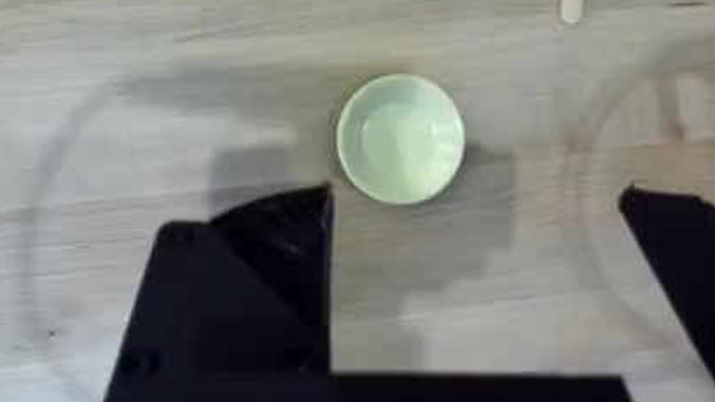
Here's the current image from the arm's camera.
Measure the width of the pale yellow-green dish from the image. 8.0 centimeters
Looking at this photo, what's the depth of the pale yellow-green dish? 39.8 centimeters
